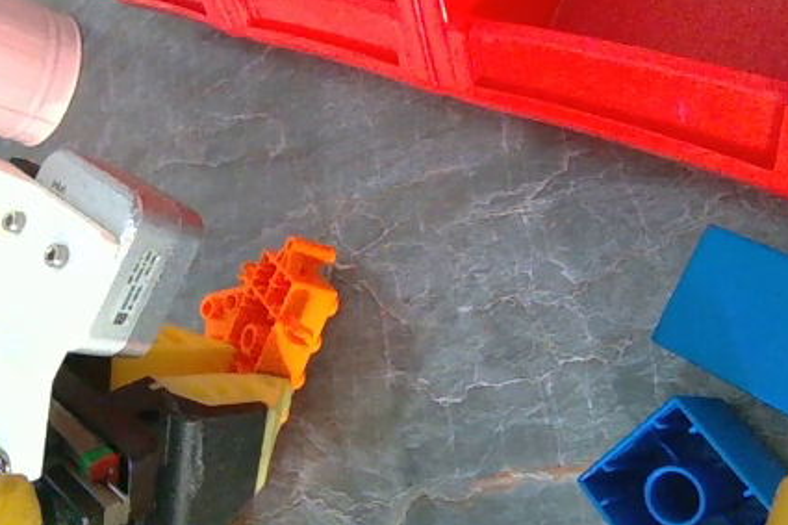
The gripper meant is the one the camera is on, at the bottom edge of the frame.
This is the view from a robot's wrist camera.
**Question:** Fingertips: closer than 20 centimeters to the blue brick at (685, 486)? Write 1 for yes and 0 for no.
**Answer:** 1

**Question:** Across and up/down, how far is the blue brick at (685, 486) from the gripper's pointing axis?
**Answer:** right by 6.4 centimeters, down by 5.0 centimeters

